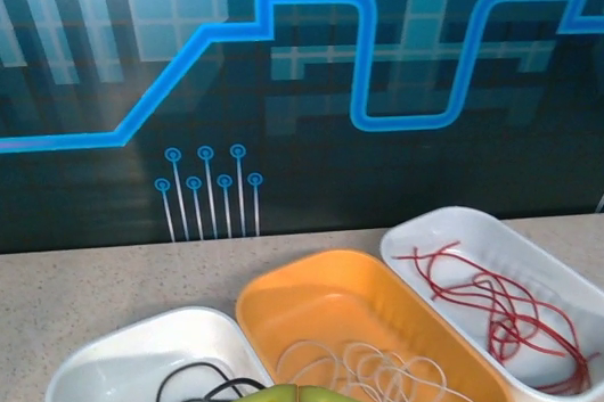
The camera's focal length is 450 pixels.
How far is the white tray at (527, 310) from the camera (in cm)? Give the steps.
True size ~ 25.3 cm
Opposite edges: (440, 208), (600, 395)
Apparent size = sqrt((600 - 440)**2 + (395 - 208)**2) = 246 px
Distance from the camera = focal length * true size / apparent size = 450 * 25.3 / 246 = 46.3 cm
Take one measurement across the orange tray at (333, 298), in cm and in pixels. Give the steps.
True size ~ 24.3 cm
Opposite edges: (244, 289), (506, 387)
Apparent size = sqrt((506 - 244)**2 + (387 - 289)**2) = 280 px
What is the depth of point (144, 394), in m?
0.412
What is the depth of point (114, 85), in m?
0.445
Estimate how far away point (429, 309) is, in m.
0.416
